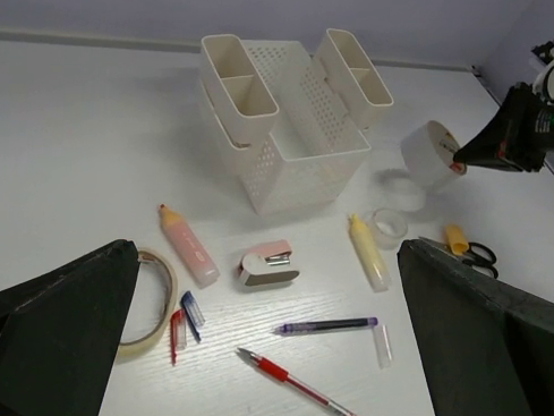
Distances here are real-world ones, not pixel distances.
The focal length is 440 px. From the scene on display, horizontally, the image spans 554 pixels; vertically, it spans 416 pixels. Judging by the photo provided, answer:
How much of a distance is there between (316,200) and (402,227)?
12.3 centimetres

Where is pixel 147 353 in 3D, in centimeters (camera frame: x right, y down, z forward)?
(-11.4, 12.8, 39.5)

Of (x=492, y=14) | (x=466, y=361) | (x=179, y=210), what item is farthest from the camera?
(x=492, y=14)

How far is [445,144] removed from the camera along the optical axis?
0.579 meters

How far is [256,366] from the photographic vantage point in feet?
1.372

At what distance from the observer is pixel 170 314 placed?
0.409m

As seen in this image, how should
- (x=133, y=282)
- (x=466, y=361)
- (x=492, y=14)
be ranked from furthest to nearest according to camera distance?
(x=492, y=14) > (x=133, y=282) > (x=466, y=361)

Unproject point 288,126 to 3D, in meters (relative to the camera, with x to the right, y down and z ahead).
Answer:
(0.016, -0.115, 0.623)

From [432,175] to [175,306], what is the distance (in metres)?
0.361

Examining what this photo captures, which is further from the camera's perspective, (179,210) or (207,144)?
(207,144)

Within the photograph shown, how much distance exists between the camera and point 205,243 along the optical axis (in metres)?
0.480

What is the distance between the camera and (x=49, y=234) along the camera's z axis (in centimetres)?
43.0

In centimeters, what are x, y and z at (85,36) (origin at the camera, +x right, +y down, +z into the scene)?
(-27.4, -24.5, 63.0)

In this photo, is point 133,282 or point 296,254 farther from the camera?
point 296,254

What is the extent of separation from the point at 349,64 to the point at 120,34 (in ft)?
1.140

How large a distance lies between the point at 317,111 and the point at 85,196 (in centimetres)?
29.9

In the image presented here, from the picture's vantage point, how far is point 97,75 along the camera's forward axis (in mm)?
579

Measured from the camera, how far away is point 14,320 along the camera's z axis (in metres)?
0.086

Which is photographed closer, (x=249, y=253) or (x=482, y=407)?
(x=482, y=407)

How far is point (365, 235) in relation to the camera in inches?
21.49

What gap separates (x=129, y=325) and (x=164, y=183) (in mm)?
172

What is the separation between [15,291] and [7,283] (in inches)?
13.63

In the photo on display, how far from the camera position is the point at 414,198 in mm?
631
